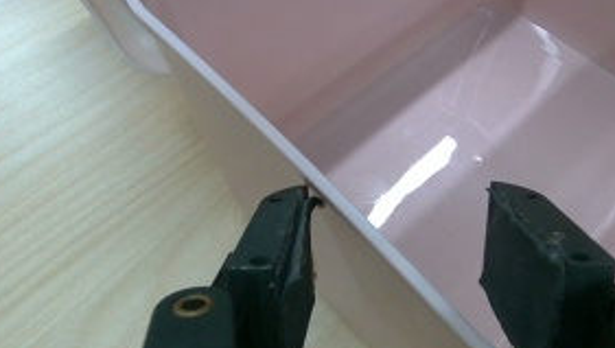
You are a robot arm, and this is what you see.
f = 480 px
Of the point at (524, 331) and the point at (320, 108), the one farther from the camera is the point at (320, 108).
The distance between the lens and the point at (537, 320) is 3 inches.
The z-distance from the camera to the point at (524, 279) is 3 inches.
Judging by eye, the point at (47, 29) is 12 inches from the camera.
The straight-line distance between the point at (47, 29) and the point at (320, 108) is 7 inches.
The point at (60, 322) and the point at (537, 320) sit about 8 inches from each other.
Seen from the camera, the point at (112, 145) lies at a depth of 10 inches.
In this image, the depth of the point at (60, 322) is roughly 9 inches.
